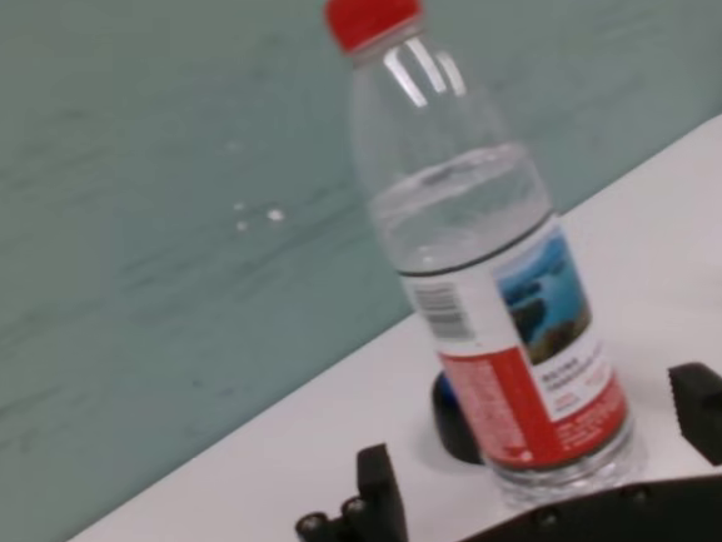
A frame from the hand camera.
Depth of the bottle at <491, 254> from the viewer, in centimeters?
Approx. 27 centimeters.
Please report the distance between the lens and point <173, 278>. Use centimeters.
Approx. 52 centimeters.
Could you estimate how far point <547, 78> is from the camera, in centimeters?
Approx. 65 centimeters.
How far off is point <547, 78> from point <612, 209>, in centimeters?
Approx. 13 centimeters.
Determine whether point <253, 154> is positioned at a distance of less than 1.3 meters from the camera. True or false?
True.
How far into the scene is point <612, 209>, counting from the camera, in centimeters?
Approx. 64 centimeters.
